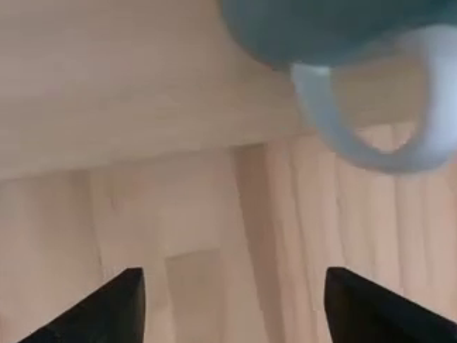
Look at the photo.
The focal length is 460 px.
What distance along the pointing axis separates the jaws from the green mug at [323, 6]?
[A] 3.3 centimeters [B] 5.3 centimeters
B
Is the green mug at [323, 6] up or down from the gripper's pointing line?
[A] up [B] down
A
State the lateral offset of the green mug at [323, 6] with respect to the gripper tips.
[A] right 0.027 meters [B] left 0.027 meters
A
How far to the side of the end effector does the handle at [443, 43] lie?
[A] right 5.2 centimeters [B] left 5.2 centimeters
A
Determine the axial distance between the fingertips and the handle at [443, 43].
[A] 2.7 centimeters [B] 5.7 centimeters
A
